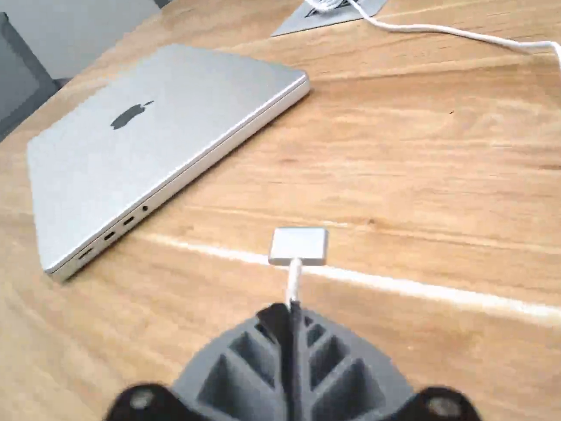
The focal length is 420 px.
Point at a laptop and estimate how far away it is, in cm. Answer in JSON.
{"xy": [105, 165], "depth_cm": 32.6}
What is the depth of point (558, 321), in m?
0.13
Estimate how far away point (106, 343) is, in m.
0.21
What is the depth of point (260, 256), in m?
0.21
